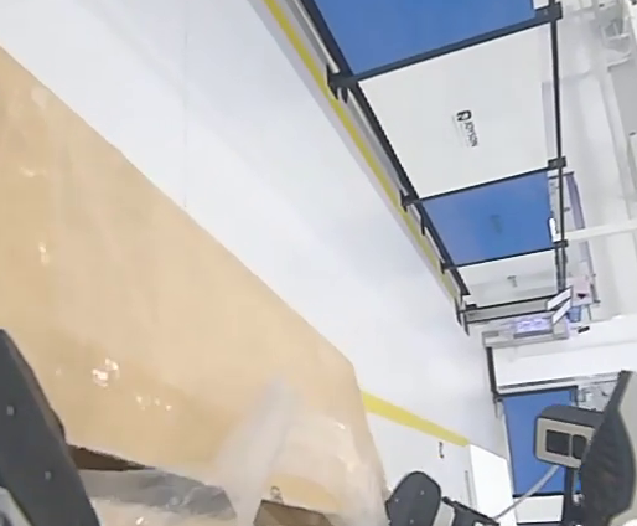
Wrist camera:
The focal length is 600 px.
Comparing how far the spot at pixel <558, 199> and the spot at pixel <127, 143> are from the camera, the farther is the spot at pixel <558, 199>.
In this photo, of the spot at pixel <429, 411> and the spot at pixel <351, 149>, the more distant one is the spot at pixel <429, 411>.
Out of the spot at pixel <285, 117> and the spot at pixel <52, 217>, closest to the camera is the spot at pixel <52, 217>.
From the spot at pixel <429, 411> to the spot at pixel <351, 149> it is 193 cm.
